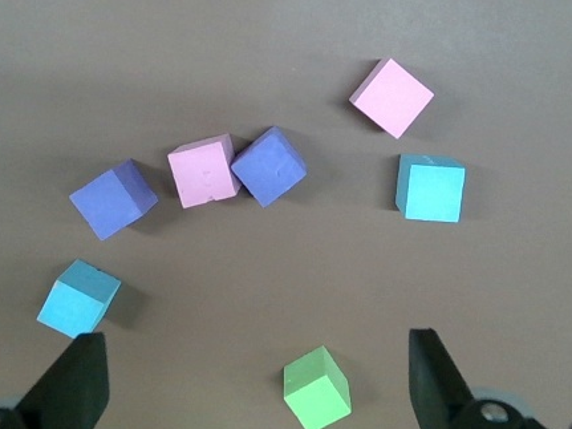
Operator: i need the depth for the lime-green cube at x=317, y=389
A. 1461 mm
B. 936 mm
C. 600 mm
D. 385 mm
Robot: C.
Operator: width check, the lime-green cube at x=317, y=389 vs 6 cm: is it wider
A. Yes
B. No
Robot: A.
